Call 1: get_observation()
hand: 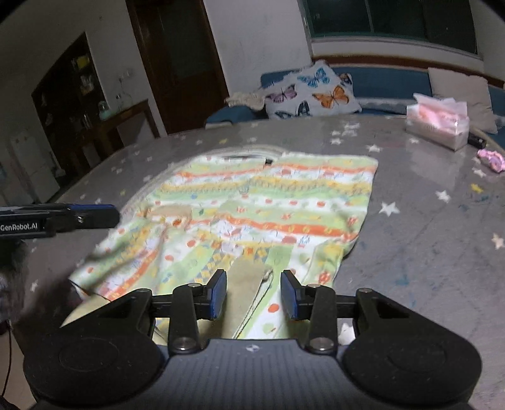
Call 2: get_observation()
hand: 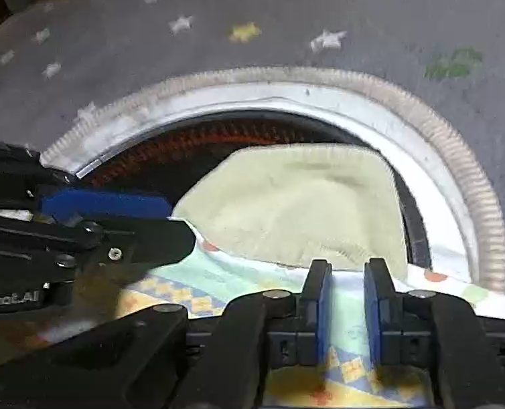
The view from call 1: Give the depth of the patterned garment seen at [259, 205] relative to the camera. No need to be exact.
29 centimeters

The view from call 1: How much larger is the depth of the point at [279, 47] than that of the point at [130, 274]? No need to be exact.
137 centimeters

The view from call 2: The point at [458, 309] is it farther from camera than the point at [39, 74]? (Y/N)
N

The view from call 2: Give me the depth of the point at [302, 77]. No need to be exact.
29 centimeters

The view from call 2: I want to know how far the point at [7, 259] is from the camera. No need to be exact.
14 centimeters

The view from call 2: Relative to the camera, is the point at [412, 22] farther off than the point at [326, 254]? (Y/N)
Y

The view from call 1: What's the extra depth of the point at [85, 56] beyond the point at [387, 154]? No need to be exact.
169 centimeters

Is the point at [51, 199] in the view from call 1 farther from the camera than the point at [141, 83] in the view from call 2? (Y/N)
Y

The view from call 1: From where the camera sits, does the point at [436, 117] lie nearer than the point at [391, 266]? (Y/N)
N

